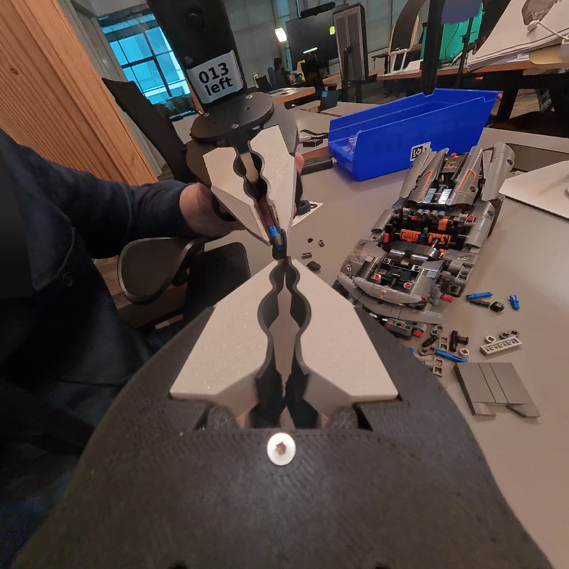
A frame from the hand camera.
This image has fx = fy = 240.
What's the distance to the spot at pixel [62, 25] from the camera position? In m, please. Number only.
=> 0.47
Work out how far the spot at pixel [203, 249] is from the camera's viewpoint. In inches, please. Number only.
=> 19
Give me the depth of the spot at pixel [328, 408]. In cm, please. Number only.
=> 7
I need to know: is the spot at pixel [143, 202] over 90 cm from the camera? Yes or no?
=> No
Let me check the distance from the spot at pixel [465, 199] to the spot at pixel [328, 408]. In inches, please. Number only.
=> 13
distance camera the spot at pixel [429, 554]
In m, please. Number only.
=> 0.04
